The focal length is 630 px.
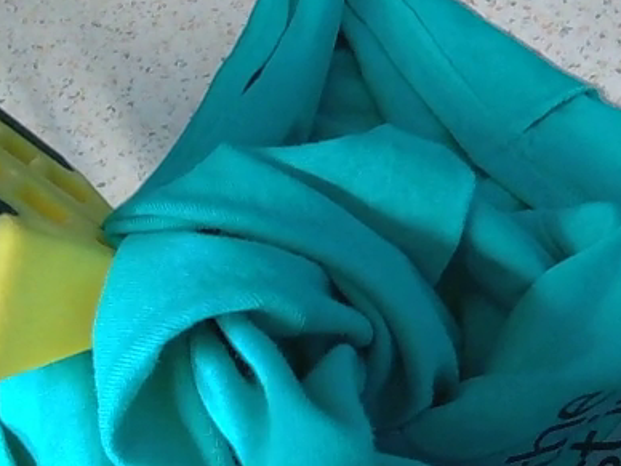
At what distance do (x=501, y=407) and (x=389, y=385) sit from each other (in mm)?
28

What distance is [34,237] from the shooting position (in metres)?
0.106

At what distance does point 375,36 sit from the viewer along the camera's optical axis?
10.50 inches

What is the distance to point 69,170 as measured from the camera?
0.146m

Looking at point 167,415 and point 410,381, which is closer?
point 167,415

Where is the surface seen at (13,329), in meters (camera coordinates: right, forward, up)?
(-0.053, 0.109, -0.017)

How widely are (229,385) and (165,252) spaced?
0.029 meters

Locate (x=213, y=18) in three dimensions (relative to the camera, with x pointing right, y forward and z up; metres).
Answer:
(-0.047, 0.314, 0.104)

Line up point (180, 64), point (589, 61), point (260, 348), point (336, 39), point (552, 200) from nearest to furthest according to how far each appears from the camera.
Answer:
point (260, 348) < point (552, 200) < point (589, 61) < point (336, 39) < point (180, 64)

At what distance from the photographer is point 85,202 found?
13.6 centimetres

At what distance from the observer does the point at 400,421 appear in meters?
0.132

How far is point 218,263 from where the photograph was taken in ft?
0.347

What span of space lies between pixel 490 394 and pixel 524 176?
0.110 m

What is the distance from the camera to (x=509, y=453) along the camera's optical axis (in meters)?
0.144

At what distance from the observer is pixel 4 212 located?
0.104 m

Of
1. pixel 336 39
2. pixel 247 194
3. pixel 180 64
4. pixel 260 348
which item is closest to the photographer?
pixel 260 348

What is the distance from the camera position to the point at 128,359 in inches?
3.76

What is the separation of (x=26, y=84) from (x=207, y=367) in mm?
286

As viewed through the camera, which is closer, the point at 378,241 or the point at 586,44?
the point at 378,241

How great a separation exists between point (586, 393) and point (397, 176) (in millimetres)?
65

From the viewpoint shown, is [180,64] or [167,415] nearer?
[167,415]

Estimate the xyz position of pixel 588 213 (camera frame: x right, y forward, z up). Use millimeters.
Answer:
(75, 170, 5)

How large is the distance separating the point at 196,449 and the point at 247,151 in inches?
2.44
